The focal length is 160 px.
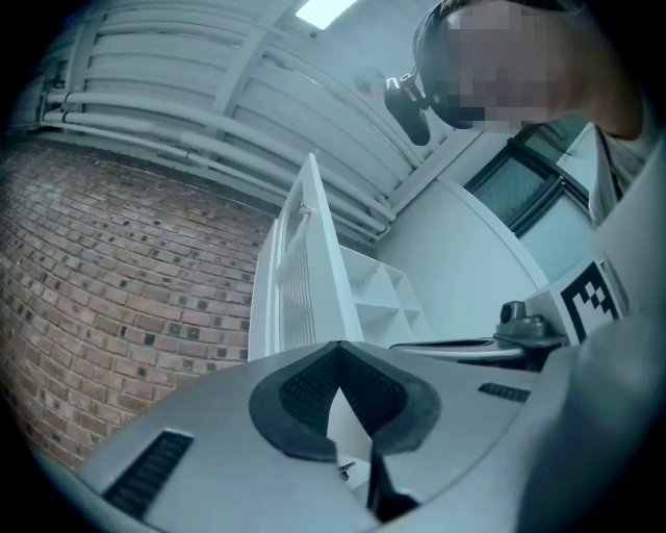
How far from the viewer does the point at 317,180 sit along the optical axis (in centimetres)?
28.9

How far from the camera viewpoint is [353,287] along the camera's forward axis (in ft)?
3.481

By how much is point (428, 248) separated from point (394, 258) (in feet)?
1.227

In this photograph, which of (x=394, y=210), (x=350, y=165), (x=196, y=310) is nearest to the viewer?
(x=196, y=310)

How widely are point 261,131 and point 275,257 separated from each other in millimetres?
1267

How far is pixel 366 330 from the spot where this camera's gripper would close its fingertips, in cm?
87.1

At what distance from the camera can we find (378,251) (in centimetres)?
184.1

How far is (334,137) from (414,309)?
150.7 cm

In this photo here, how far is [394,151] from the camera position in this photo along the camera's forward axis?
1.317 metres

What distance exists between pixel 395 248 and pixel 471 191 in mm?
1113

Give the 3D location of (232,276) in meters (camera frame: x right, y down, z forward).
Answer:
(-0.483, 0.051, 0.663)

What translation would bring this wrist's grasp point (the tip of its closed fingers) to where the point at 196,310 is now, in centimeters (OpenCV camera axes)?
(-54.8, 12.3, 37.1)

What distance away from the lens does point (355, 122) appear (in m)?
1.069

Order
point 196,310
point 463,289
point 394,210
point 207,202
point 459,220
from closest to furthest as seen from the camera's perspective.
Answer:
point 196,310
point 207,202
point 463,289
point 459,220
point 394,210

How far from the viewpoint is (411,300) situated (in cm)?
102.8

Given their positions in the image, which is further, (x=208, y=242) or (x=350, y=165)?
(x=350, y=165)

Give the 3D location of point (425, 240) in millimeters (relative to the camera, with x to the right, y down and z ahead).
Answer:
(865, -236, 1380)

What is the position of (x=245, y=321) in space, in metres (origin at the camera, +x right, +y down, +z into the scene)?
(-0.380, 0.235, 0.590)

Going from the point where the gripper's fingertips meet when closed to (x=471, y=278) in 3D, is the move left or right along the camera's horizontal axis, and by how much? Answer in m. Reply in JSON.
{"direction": "right", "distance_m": 1.036}

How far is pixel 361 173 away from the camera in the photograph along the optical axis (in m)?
1.467

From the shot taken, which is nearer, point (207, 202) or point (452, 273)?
point (207, 202)

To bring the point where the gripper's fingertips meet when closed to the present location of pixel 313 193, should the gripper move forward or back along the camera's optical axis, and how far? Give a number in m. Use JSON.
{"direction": "forward", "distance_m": 0.154}

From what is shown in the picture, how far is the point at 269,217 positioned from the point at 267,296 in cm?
85.5

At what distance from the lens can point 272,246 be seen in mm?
504

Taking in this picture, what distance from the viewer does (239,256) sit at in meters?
0.747

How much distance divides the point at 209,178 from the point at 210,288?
0.916m

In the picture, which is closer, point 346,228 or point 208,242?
point 208,242
